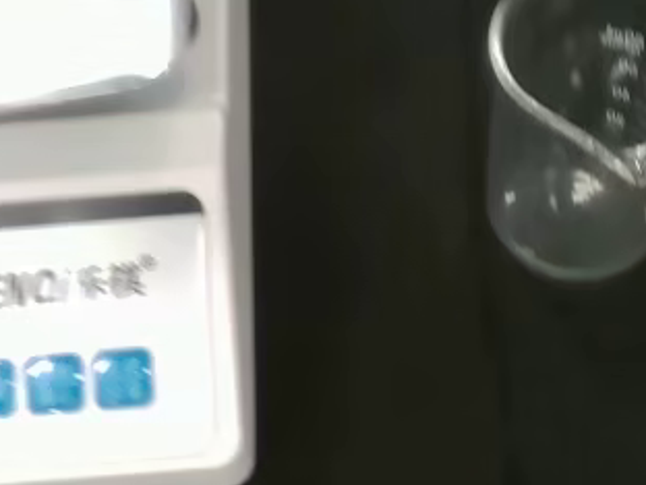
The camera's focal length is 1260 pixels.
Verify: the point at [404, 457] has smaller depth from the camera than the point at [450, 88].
yes
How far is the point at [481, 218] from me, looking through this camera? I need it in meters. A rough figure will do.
Maybe 0.35 m.
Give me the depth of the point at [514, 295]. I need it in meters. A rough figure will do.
It's about 0.34 m away.
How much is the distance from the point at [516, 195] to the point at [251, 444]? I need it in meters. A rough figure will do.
It's about 0.09 m.
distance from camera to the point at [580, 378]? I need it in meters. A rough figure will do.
0.33 m.
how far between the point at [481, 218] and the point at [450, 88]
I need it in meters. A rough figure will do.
That's roughly 0.05 m.
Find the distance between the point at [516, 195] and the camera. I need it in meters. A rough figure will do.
The point at [516, 195] sits about 0.32 m away.
